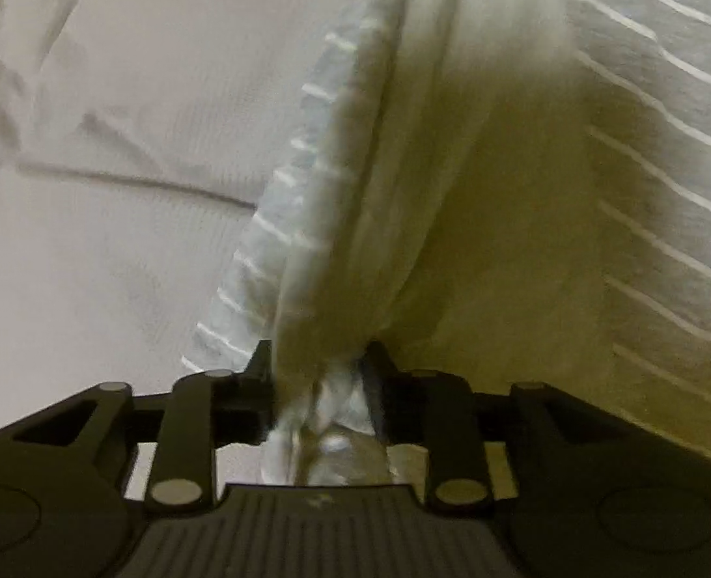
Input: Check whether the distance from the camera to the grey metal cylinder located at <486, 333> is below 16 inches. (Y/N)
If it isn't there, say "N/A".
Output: N/A
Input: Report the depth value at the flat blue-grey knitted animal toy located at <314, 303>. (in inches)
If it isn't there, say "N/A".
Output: N/A
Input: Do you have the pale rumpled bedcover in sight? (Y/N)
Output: Y
